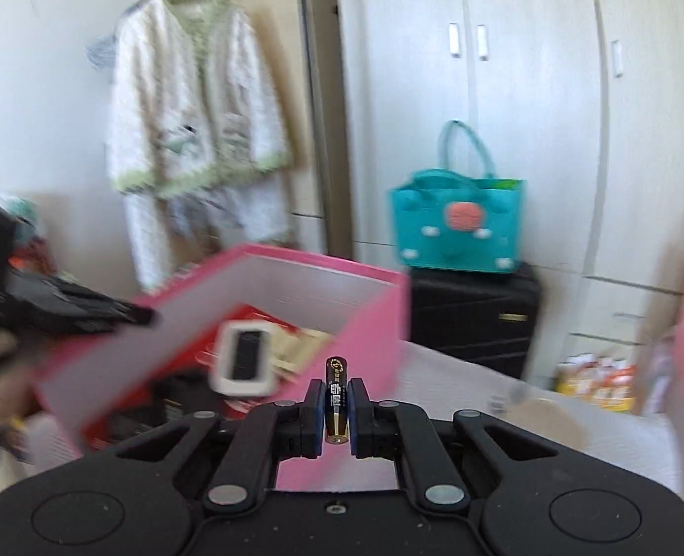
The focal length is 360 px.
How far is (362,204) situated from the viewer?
43.51 inches

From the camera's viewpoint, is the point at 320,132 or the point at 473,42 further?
the point at 320,132

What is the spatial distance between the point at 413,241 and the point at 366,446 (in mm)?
816

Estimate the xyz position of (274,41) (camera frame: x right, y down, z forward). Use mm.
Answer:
(-228, -835, 1076)

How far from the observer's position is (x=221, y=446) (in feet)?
0.26

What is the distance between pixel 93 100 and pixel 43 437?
55.75 inches

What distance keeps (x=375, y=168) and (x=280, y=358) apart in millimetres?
809

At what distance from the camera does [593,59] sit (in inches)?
24.74

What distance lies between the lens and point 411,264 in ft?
2.99

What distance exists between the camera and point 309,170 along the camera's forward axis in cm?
125.1

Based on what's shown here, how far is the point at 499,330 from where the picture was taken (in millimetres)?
822

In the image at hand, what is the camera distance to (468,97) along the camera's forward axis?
831 mm

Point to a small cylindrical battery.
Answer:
(336, 403)

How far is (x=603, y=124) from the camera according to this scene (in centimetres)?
69.1

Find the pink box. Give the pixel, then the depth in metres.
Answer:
(369, 319), 0.279 metres

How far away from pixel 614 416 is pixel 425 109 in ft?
2.81

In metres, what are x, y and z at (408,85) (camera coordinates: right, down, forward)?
(0.180, -0.525, 0.885)

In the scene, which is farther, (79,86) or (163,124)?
(79,86)

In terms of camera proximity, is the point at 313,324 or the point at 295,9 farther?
the point at 295,9
